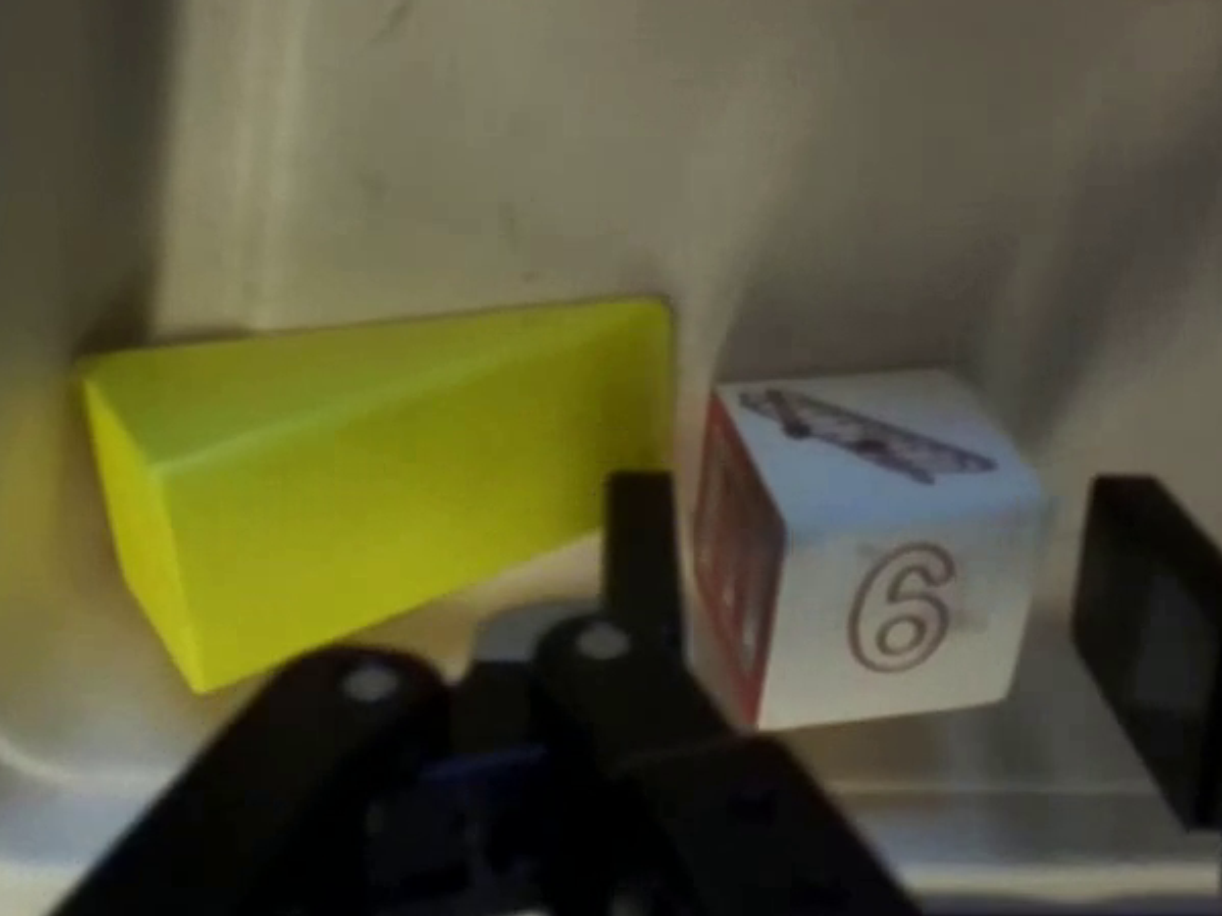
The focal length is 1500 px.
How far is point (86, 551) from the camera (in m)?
0.165
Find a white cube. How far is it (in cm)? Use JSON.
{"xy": [894, 560], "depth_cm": 15.7}
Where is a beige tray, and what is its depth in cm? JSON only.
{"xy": [921, 86], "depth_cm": 16.7}
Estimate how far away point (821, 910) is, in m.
0.087
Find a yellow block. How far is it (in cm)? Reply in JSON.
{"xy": [392, 464], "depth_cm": 15.6}
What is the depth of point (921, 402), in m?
0.173
